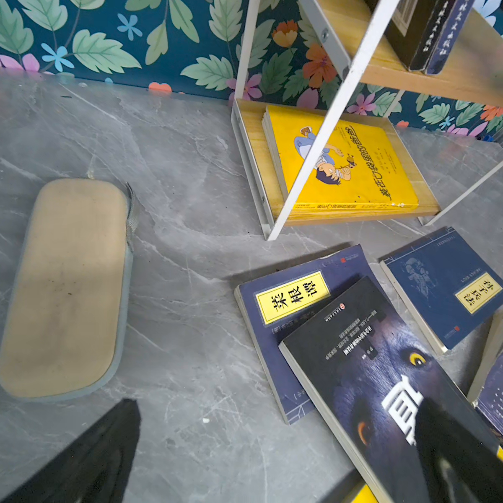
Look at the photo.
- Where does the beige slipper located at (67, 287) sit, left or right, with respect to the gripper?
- left
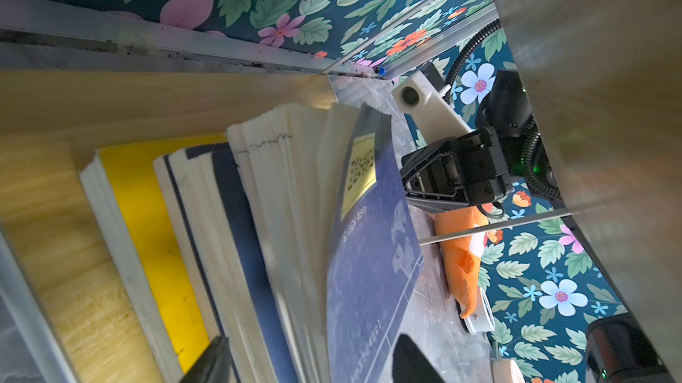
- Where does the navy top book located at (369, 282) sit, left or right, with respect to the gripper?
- right
